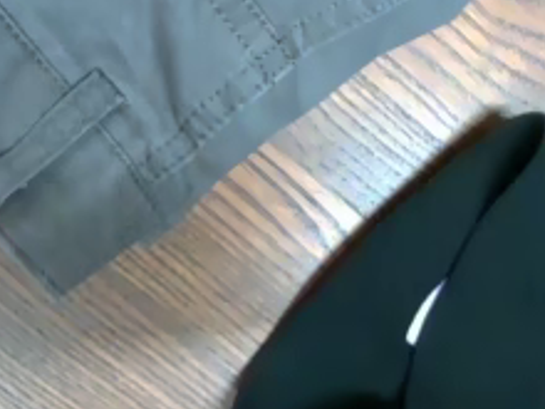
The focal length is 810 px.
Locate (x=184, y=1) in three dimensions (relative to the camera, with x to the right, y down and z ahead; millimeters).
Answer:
(-23, -55, 228)

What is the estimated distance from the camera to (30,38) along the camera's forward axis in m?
0.223

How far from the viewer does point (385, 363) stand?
0.950ft

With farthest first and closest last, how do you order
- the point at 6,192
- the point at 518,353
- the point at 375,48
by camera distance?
the point at 518,353, the point at 375,48, the point at 6,192

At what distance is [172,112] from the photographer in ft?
0.745

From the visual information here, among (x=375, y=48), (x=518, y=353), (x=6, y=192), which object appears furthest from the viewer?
(x=518, y=353)

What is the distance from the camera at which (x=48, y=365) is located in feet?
0.970

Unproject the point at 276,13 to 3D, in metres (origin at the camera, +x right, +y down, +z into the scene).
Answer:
(0.002, -0.053, 0.231)

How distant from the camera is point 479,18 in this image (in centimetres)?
29.6

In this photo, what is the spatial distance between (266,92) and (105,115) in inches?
1.76

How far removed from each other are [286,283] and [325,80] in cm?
8.6

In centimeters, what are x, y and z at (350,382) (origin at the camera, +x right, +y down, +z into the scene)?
(2.9, 6.5, 28.9)

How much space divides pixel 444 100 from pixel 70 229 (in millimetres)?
146

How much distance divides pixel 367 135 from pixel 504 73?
0.057m

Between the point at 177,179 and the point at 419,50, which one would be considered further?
the point at 419,50

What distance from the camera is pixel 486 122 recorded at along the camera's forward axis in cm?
29.9

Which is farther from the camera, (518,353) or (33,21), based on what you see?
(518,353)

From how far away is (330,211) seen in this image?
29.8 cm

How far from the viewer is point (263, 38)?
231mm

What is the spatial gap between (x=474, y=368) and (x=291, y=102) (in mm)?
121

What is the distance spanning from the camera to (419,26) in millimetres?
246

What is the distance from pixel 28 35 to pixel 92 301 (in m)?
0.106

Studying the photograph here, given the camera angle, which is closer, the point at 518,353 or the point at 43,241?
the point at 43,241
